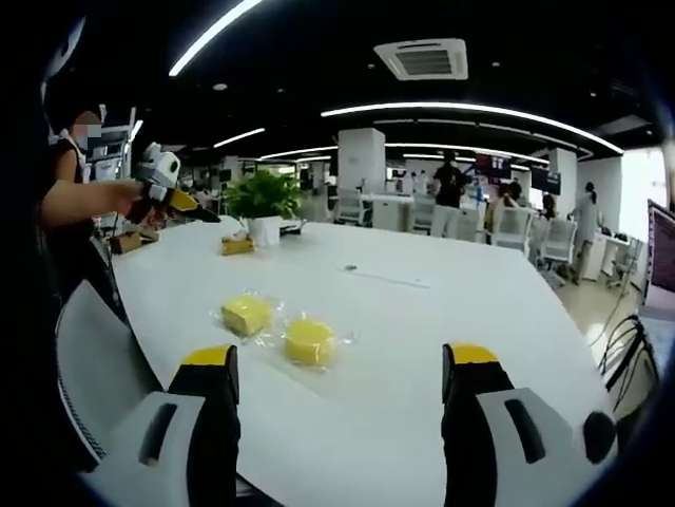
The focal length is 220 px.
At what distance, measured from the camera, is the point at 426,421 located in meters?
0.202

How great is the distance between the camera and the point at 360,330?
15.95 inches

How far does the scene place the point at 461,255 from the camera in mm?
812

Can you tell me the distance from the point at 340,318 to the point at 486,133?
6.471 m

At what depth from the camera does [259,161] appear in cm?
555.5

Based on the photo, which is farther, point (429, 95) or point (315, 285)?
point (429, 95)

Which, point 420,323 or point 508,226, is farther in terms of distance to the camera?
point 508,226

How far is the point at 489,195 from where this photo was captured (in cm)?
273.4

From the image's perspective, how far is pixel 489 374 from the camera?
63 millimetres

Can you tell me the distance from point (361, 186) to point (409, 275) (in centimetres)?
518.0

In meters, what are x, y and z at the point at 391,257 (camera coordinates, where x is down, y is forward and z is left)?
(0.027, 0.805, -0.193)

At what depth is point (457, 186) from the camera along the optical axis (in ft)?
8.237

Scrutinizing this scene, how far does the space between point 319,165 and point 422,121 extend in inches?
115.06

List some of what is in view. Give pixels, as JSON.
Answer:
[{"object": "crinkled clear wrapper", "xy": [276, 317]}]

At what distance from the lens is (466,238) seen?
277.2 centimetres

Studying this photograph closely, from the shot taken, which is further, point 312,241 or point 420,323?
point 312,241

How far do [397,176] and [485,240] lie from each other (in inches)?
146.08

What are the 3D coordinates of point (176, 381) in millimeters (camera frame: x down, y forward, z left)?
(54, 60, 66)
